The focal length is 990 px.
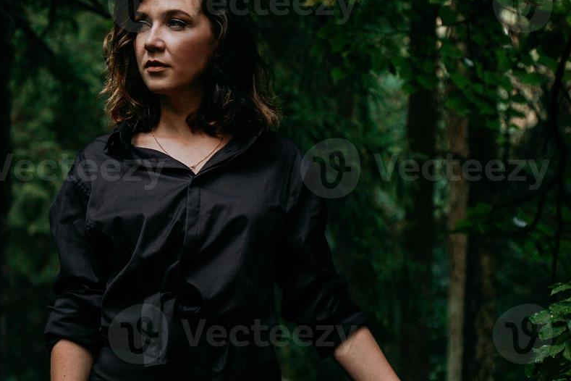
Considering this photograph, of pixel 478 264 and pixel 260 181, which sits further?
pixel 478 264

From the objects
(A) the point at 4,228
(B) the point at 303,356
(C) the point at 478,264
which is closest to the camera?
(A) the point at 4,228

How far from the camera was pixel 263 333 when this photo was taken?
7.70 feet

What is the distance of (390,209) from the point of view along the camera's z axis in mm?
16465

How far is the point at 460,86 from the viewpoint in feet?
17.4

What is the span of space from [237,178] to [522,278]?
55.8 feet

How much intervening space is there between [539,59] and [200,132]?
313 centimetres

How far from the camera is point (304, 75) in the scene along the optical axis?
757 cm

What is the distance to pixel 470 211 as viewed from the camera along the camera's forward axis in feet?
16.8

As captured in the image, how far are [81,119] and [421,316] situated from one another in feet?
15.3

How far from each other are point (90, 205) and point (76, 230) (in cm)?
7

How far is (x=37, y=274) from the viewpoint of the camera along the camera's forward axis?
62.2ft

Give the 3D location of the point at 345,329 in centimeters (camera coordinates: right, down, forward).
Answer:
(14, 34, 243)

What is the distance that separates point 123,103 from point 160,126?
135 mm

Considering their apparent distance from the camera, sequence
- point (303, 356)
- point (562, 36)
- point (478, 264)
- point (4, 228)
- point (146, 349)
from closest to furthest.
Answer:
point (146, 349)
point (562, 36)
point (4, 228)
point (478, 264)
point (303, 356)

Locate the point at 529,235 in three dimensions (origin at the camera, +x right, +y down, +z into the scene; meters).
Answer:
(1.20, 0.22, 5.06)

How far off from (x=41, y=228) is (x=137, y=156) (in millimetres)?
15569

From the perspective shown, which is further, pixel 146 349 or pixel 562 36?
pixel 562 36

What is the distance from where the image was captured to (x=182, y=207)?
2339 mm

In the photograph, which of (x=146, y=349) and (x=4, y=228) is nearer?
(x=146, y=349)

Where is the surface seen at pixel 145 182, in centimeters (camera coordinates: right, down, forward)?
(-34, -2, 240)

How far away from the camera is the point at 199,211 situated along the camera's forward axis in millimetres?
2335

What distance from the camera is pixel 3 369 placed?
8455mm
